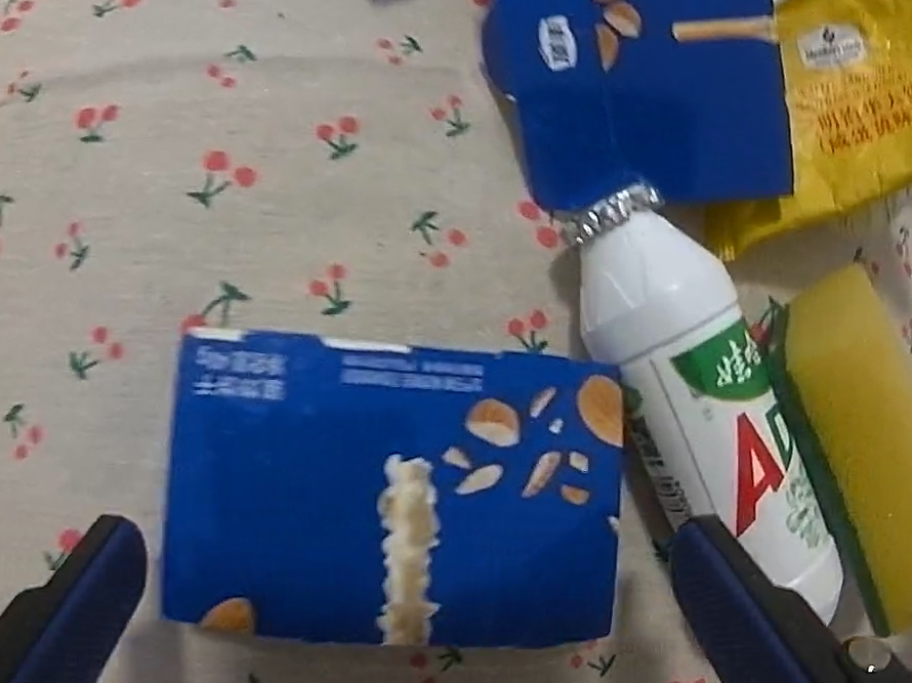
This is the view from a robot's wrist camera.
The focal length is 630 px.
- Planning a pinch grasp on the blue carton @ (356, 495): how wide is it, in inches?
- 2.3 in
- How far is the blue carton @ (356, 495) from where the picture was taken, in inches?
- 4.5 in
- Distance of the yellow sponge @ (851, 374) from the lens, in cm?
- 10.9 cm
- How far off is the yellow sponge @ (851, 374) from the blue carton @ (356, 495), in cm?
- 10.5 cm
